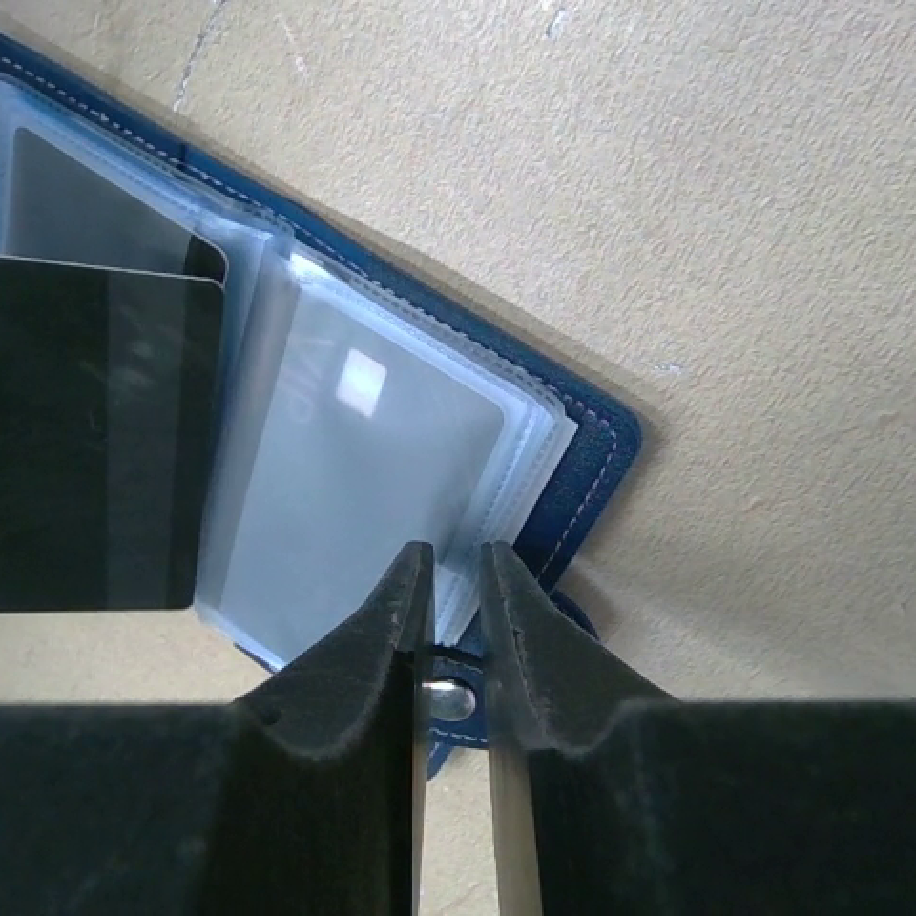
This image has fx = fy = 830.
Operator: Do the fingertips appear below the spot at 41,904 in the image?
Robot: No.
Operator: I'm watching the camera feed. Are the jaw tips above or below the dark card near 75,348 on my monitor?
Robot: Below.
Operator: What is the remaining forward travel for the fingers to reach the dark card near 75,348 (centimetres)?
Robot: 3.0
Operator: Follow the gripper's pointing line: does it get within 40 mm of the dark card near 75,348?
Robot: No.
